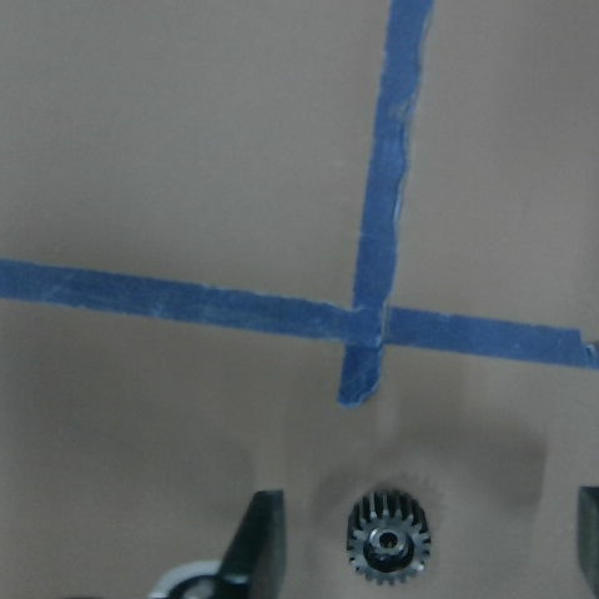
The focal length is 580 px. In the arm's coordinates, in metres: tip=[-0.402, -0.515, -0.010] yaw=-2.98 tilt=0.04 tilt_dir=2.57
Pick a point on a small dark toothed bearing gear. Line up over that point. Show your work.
Small dark toothed bearing gear: at (387, 527)
Where the gripper would land: (428, 509)
Gap right in the picture ≈ -0.012 m
Gap up in the picture ≈ 0.001 m
Picture right, in the arm's axes = (cos(yaw), sin(yaw)) = (cos(-2.98), sin(-2.98)) = (-0.987, -0.161)
Picture up, in the arm's axes = (-sin(yaw), cos(yaw)) = (0.161, -0.987)
Move = gap right · picture right + gap up · picture up = -0.012 · (-0.987, -0.161) + 0.001 · (0.161, -0.987) = (0.012, 0.001) m
New position = tip + move = (-0.402, -0.515) + (0.012, 0.001) = (-0.390, -0.514) m
Length of the move = √(0.012² + 0.001²) = 0.012 m
Lined up before moving (within 0.02 m)? 0.012 < 0.02, so yes
